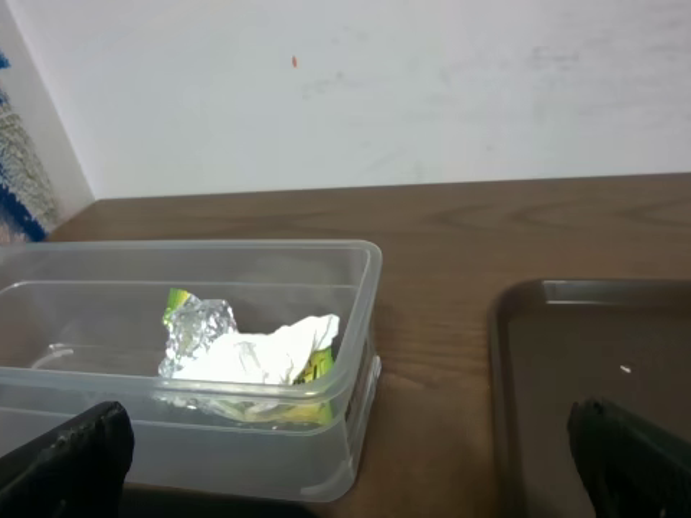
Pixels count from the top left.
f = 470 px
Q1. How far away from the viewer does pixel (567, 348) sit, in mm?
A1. 326mm

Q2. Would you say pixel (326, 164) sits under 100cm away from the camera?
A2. Yes

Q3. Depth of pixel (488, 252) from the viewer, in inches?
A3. 17.8in

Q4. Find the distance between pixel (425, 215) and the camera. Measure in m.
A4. 0.537m

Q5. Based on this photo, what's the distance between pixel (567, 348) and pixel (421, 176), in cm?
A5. 33.7cm

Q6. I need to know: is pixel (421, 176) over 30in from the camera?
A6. No

